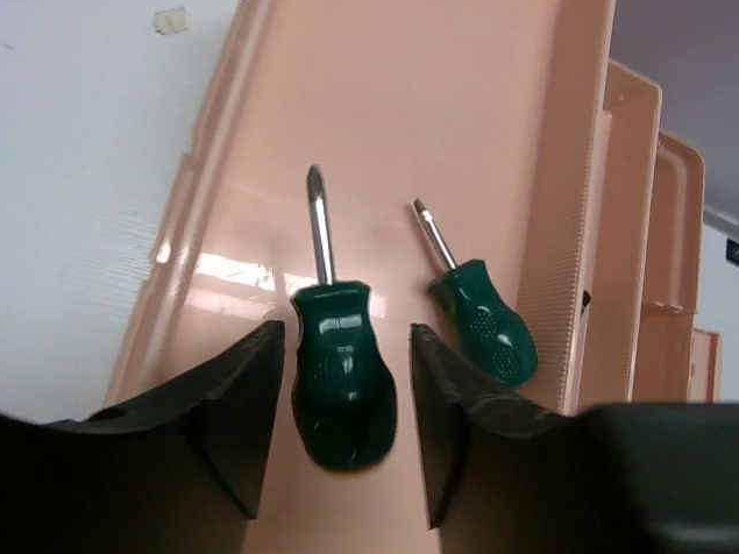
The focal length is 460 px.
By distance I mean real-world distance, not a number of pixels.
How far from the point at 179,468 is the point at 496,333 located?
0.501 ft

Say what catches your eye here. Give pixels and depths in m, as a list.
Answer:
- stubby green screwdriver (341, 375): 0.140 m

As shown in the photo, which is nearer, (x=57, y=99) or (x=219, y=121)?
(x=219, y=121)

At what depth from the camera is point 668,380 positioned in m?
0.414

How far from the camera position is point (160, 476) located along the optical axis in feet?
0.202

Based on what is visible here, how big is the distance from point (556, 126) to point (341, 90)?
0.116 metres

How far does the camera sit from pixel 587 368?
12.47 inches

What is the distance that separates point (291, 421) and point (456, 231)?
0.118 m

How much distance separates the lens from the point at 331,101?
0.212 metres

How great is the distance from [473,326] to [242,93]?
0.140 meters

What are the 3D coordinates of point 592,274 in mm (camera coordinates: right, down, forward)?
(166, -2, 341)

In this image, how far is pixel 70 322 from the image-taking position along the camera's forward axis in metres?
0.330

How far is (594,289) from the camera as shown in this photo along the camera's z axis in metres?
0.336

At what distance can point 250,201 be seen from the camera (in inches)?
7.65

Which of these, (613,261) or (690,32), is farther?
(690,32)

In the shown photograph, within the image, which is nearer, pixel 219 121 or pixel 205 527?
pixel 205 527

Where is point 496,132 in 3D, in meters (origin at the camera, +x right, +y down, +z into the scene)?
(0.066, -0.076, 0.240)

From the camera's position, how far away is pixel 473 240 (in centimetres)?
22.7
